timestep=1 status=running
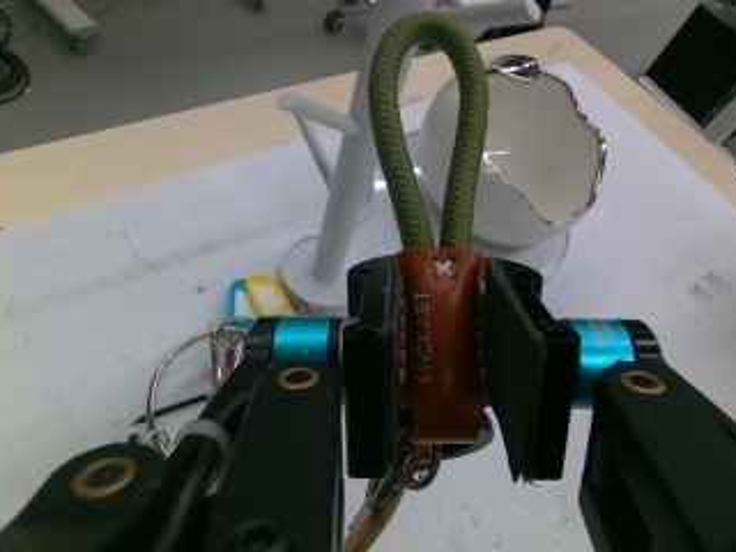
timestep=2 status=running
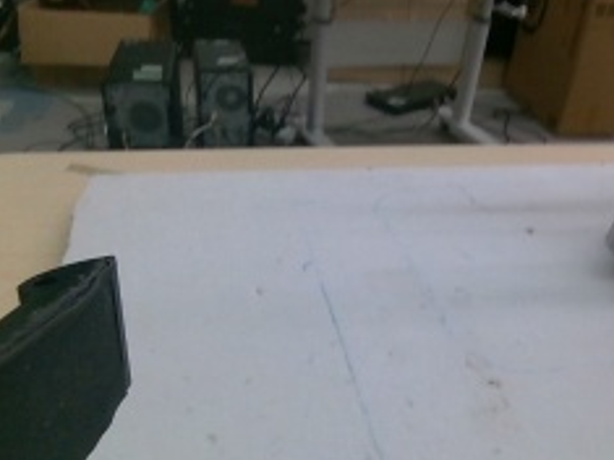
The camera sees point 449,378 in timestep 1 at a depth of 9.4 cm.
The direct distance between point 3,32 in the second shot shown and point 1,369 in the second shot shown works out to 297.5 cm.
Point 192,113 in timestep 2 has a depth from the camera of 172.1 cm.
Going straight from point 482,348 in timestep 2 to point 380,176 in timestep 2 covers 17.6 cm.
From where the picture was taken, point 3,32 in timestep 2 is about 258.5 cm away.
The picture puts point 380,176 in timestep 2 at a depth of 40.2 cm.
